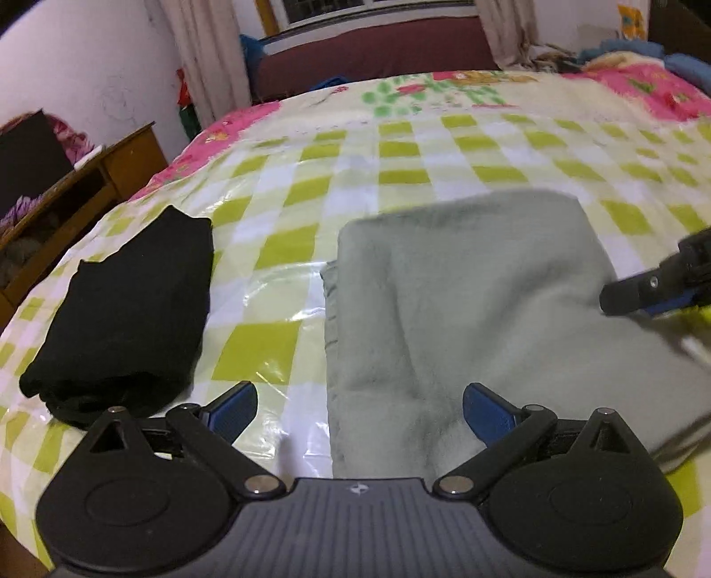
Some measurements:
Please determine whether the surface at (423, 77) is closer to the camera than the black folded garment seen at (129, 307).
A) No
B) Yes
A
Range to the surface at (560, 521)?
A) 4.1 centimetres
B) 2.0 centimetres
A
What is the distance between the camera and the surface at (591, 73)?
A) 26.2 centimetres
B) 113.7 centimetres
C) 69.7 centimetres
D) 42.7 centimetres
C
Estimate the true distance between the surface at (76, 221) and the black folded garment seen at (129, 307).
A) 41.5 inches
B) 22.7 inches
A
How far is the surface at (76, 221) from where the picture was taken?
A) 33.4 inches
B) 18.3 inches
A
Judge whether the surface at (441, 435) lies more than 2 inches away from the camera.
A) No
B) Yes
B
